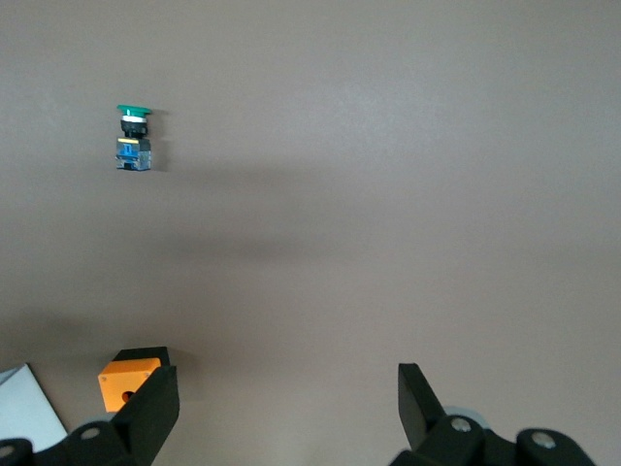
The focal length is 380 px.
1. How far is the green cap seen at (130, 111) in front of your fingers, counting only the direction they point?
Around 31.2 cm.
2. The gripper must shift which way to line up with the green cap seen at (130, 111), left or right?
Left.
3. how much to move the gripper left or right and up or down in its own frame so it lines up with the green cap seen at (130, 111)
20.7 cm to the left, 17.5 cm up.
